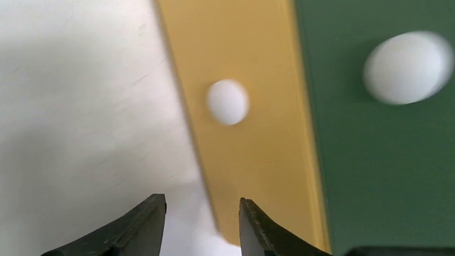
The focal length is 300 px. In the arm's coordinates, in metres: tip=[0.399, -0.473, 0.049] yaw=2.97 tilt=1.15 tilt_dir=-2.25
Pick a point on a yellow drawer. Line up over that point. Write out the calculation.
Yellow drawer: pixel (250, 137)
Spot straight below the gripper: (165, 201)
Offset right in the image ≈ 0.014 m
Offset up in the image ≈ 0.033 m
Image right, in the arm's axes = (cos(yaw), sin(yaw)) = (cos(2.97), sin(2.97)) = (-0.985, 0.171)
Image up, in the arm's axes = (-sin(yaw), cos(yaw)) = (-0.171, -0.985)
Move = offset right × image right + offset up × image up = 0.014 × (-0.985, 0.171) + 0.033 × (-0.171, -0.985) = (-0.019, -0.030) m
Goal = tip + move = (0.399, -0.473) + (-0.019, -0.030) = (0.380, -0.503) m
Distance to move = √((-0.019)² + (-0.030)²) = 0.036 m
Lined up before the move (within 0.02 m)? 0.036 ≥ 0.02, so no
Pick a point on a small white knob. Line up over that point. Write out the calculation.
Small white knob: pixel (227, 101)
Spot straight below the gripper: (165, 201)
Offset right in the image ≈ 0.001 m
Offset up in the image ≈ 0.049 m
Image right, in the arm's axes = (cos(yaw), sin(yaw)) = (cos(2.97), sin(2.97)) = (-0.985, 0.171)
Image up, in the arm's axes = (-sin(yaw), cos(yaw)) = (-0.171, -0.985)
Move = offset right × image right + offset up × image up = 0.001 × (-0.985, 0.171) + 0.049 × (-0.171, -0.985) = (-0.009, -0.048) m
Goal = tip + move = (0.399, -0.473) + (-0.009, -0.048) = (0.390, -0.521) m
Distance to move = √((-0.009)² + (-0.048)²) = 0.049 m
Lined up before the move (within 0.02 m)? 0.049 ≥ 0.02, so no
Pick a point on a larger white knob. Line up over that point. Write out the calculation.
Larger white knob: pixel (409, 66)
Spot straight below the gripper: (165, 201)
Offset right in the image ≈ -0.002 m
Offset up in the image ≈ 0.046 m
Image right, in the arm's axes = (cos(yaw), sin(yaw)) = (cos(2.97), sin(2.97)) = (-0.985, 0.171)
Image up, in the arm's axes = (-sin(yaw), cos(yaw)) = (-0.171, -0.985)
Move = offset right × image right + offset up × image up = -0.002 × (-0.985, 0.171) + 0.046 × (-0.171, -0.985) = (-0.006, -0.046) m
Goal = tip + move = (0.399, -0.473) + (-0.006, -0.046) = (0.393, -0.519) m
Distance to move = √((-0.006)² + (-0.046)²) = 0.046 m
Lined up before the move (within 0.02 m)? 0.046 ≥ 0.02, so no
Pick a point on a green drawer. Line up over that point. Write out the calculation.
Green drawer: pixel (379, 160)
Spot straight below the gripper: (165, 201)
Offset right in the image ≈ 0.019 m
Offset up in the image ≈ 0.020 m
Image right, in the arm's axes = (cos(yaw), sin(yaw)) = (cos(2.97), sin(2.97)) = (-0.985, 0.171)
Image up, in the arm's axes = (-sin(yaw), cos(yaw)) = (-0.171, -0.985)
Move = offset right × image right + offset up × image up = 0.019 × (-0.985, 0.171) + 0.020 × (-0.171, -0.985) = (-0.022, -0.016) m
Goal = tip + move = (0.399, -0.473) + (-0.022, -0.016) = (0.377, -0.489) m
Distance to move = √((-0.022)² + (-0.016)²) = 0.027 m
Lined up before the move (within 0.02 m)? 0.027 ≥ 0.02, so no
